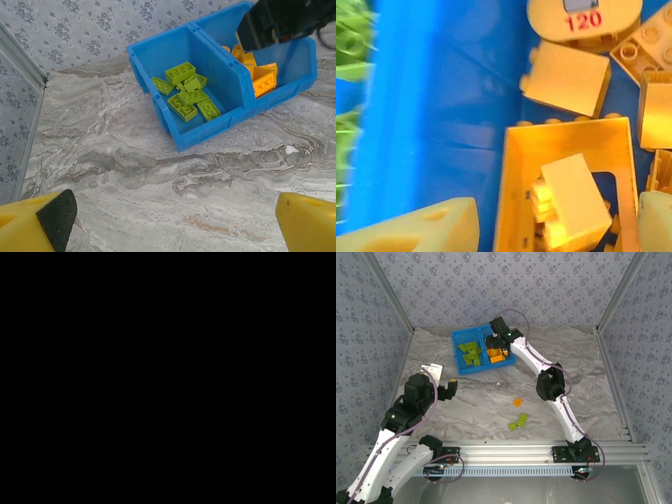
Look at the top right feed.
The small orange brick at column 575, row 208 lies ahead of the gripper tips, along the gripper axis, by 3.9 cm.
